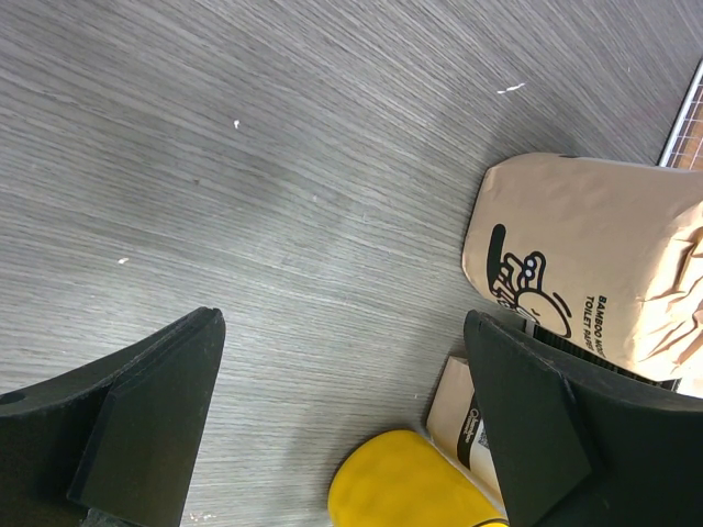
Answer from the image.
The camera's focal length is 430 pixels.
**Question:** Is a small leftward camera yaw a good way to centre the printed tan roll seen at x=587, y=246?
a) no
b) yes
**Answer:** a) no

**Question:** After turning the printed photo 360 degrees, which side of the printed tan roll is the yellow mug on, right or left?
a) left
b) right
**Answer:** a) left

